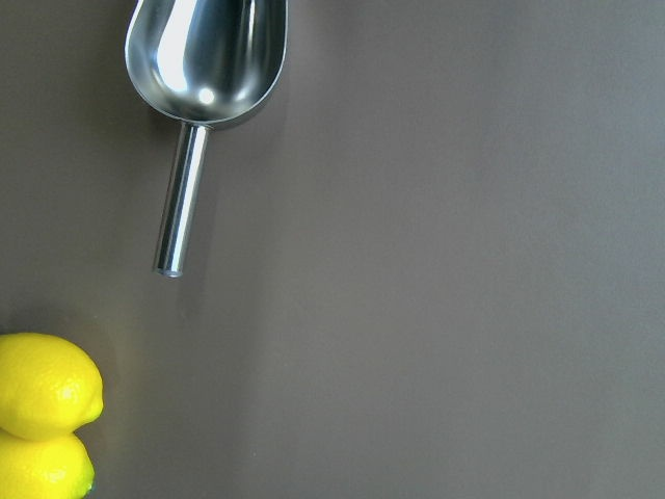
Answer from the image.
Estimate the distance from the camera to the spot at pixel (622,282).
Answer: 0.336 m
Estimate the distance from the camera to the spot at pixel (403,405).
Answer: 0.356 m
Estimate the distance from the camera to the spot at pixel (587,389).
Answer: 0.347 m
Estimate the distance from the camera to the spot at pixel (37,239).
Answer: 0.353 m
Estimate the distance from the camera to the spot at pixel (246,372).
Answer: 0.359 m
